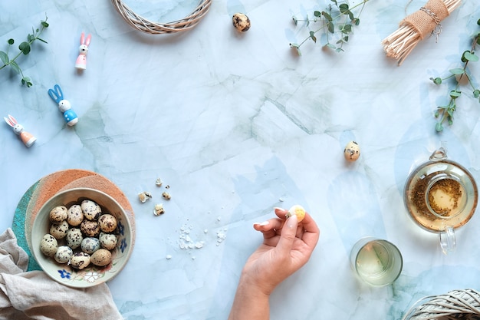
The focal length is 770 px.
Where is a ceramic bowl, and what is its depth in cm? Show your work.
Pixel: (91, 269)
Endpoints: (40, 209), (122, 268)
Span in the image = √((122 - 40)² + (268 - 209)²) = 101 px
Physical span ≈ 15.7 cm
Distance from the camera = focal length × physical span / span in the image = 770 × 15.7 / 101 = 119.7 cm
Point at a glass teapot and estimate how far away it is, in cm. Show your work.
Pixel: (441, 197)
Endpoints: (434, 151), (448, 252)
Span in the image = √((448 - 434)² + (252 - 151)²) = 102 px
Physical span ≈ 16.1 cm
Distance from the camera = focal length × physical span / span in the image = 770 × 16.1 / 102 = 121.5 cm
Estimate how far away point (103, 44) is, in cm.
124.4
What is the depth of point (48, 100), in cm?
124.0
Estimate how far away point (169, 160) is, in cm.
124.7
